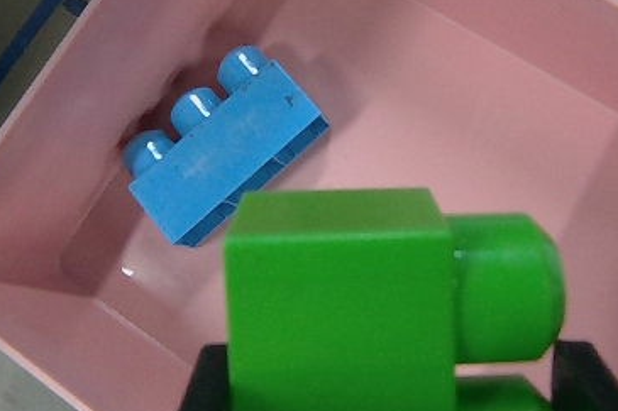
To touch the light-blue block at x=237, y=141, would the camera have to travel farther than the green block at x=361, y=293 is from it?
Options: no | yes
yes
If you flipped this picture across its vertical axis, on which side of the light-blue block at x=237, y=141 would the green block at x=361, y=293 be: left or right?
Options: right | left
left
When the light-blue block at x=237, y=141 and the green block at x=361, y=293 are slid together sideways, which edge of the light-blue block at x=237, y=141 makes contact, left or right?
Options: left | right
right
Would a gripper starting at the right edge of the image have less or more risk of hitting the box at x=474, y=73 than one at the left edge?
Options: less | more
more
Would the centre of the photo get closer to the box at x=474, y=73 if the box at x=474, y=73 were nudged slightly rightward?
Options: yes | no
no
